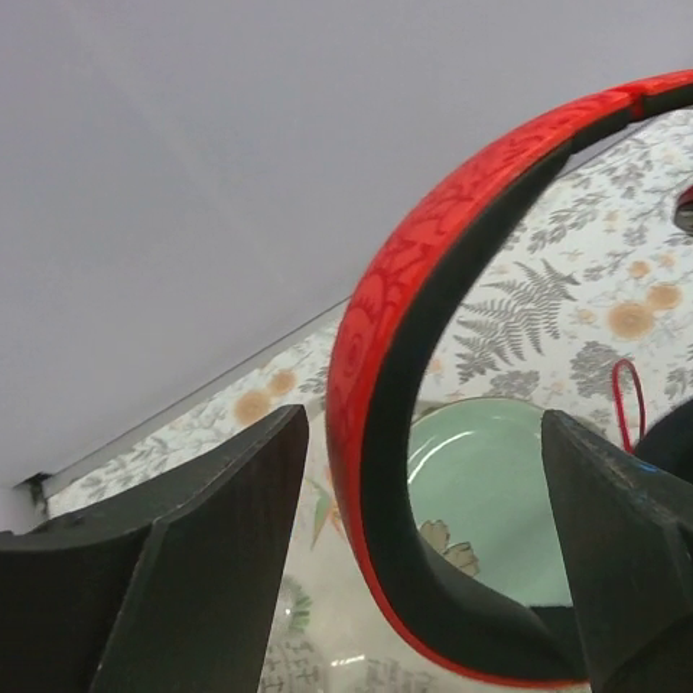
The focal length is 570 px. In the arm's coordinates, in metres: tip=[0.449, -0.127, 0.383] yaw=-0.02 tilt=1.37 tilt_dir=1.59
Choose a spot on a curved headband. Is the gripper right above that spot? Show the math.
Curved headband: at (465, 627)
Spot straight below the gripper: (422, 420)
Offset right in the picture ≈ 0.008 m
Offset up in the picture ≈ -0.049 m
Picture right, in the arm's axes = (cos(yaw), sin(yaw)) = (cos(-0.02), sin(-0.02)) = (1.000, -0.020)
Picture up, in the arm's axes = (-sin(yaw), cos(yaw)) = (0.020, 1.000)
Move = offset right * picture right + offset up * picture up = 0.008 * (1.000, -0.020) + (-0.049) * (0.020, 1.000) = (0.007, -0.049) m
Target = tip + move = (0.449, -0.127) + (0.007, -0.049) = (0.456, -0.176) m
Distance to move = sqrt(0.007^2 + (-0.049)^2) = 0.049 m
Lined up (within 0.02 m)? 0.049 >= 0.02, so no
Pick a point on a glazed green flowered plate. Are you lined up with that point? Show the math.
Glazed green flowered plate: at (475, 475)
Spot straight below the gripper: (422, 420)
Offset right in the picture ≈ -0.029 m (measured parallel to the ground, though from here the point appears right of the landing spot)
Offset up in the picture ≈ 0.082 m (measured parallel to the ground, though from here the point appears below the landing spot)
Picture right, in the arm's axes = (cos(yaw), sin(yaw)) = (cos(-0.02), sin(-0.02)) = (1.000, -0.020)
Picture up, in the arm's axes = (-sin(yaw), cos(yaw)) = (0.020, 1.000)
Move = offset right * picture right + offset up * picture up = -0.029 * (1.000, -0.020) + 0.082 * (0.020, 1.000) = (-0.027, 0.083) m
Target = tip + move = (0.449, -0.127) + (-0.027, 0.083) = (0.422, -0.044) m
Distance to move = sqrt((-0.027)^2 + 0.083^2) = 0.087 m
Lined up (within 0.02 m)? 0.087 >= 0.02, so no
